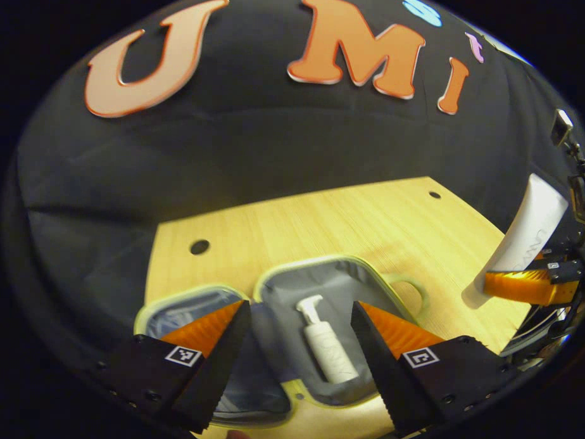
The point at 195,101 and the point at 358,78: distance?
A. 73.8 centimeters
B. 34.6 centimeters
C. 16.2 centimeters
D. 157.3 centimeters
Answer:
B.
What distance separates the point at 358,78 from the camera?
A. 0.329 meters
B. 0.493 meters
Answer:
A.
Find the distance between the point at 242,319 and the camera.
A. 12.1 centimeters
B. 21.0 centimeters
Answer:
A.
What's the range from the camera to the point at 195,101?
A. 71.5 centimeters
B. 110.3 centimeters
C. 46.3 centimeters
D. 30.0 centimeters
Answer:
D.
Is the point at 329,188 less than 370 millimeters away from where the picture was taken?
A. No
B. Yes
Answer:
A.
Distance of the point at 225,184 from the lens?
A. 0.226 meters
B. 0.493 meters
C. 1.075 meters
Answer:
B.
